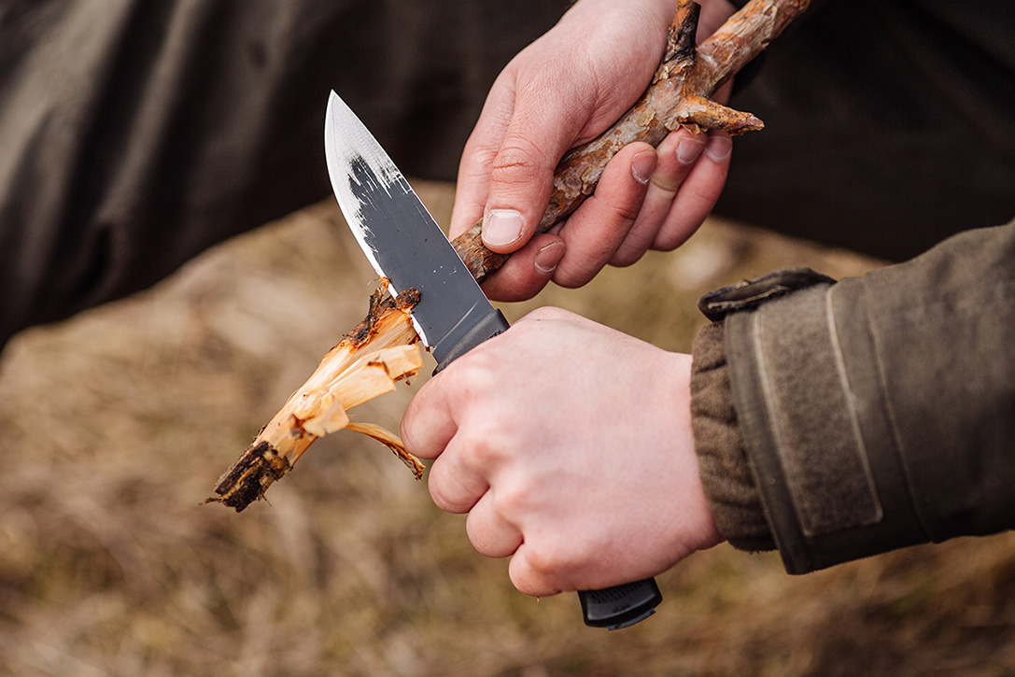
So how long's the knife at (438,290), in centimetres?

24.1 cm

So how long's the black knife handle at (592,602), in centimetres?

12.4 cm

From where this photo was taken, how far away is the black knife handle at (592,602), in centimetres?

32.6 cm

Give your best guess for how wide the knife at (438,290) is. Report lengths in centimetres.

2.6 cm

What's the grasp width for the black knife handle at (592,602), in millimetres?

26 mm

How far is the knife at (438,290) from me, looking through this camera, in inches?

14.2 in

